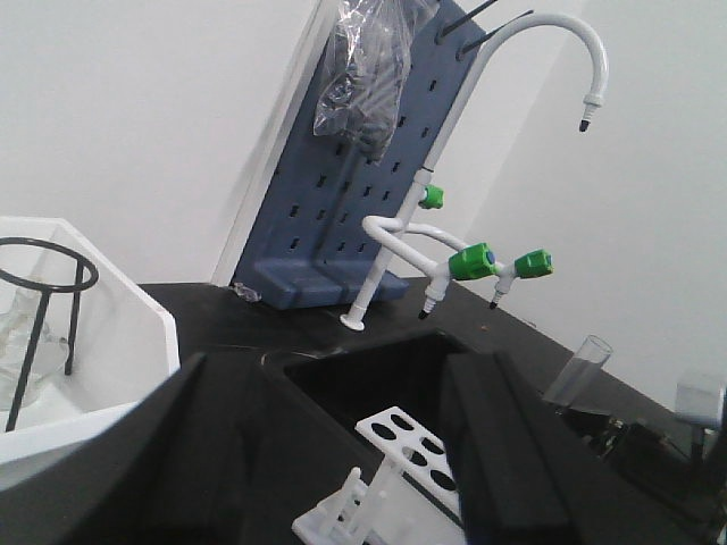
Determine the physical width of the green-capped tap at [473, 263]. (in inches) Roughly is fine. 2
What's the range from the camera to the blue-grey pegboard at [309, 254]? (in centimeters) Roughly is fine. 96
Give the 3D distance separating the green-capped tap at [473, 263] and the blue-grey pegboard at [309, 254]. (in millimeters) 355
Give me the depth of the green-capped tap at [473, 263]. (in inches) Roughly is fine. 26
